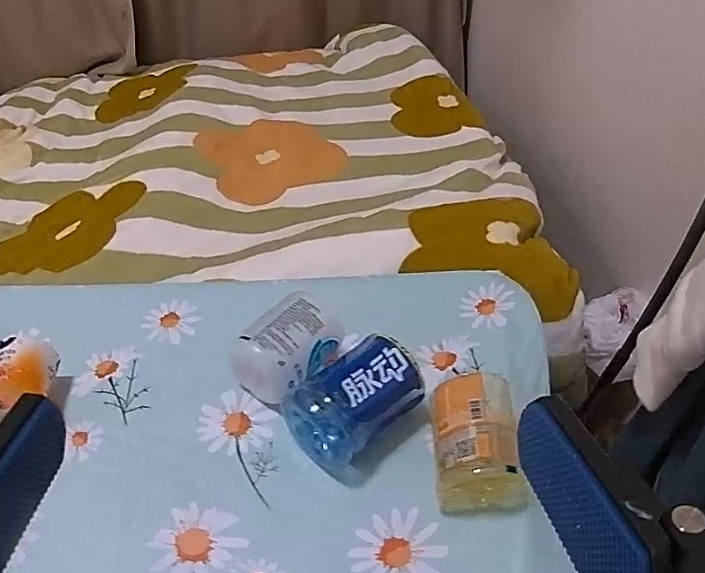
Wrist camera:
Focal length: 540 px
Depth to the spot at pixel (435, 301), please. [m]

approx. 0.499 m

Is the spot at pixel (174, 552) more than 0.16 m from where the picture was taken?

yes

Roughly how far is the spot at pixel (174, 552) from the spot at pixel (435, 301) in the actual scene? [m]

approx. 0.310 m

distance camera the spot at pixel (270, 265)
[m]

approx. 0.692 m

Estimate the true distance between the spot at pixel (671, 310) and the spot at pixel (153, 392). [m]

approx. 0.379 m

Tell me the distance between the spot at pixel (14, 24) and the spot at pixel (270, 265). [m]

approx. 1.293 m

Tell me how far into the scene the spot at pixel (671, 310) sits, measured from the camera. [m]

approx. 0.261 m

How far from the camera would you say the spot at pixel (153, 392) is? [m]

approx. 0.419 m

